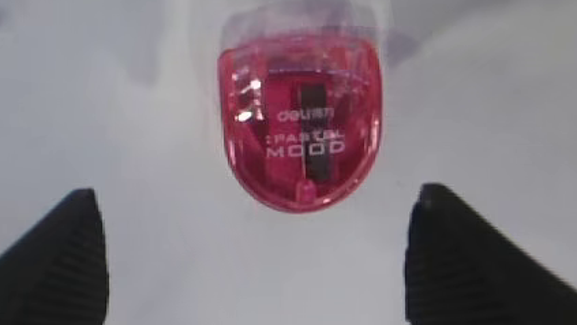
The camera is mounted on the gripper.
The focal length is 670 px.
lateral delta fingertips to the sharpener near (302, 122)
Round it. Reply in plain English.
Approximately 1 cm to the right.
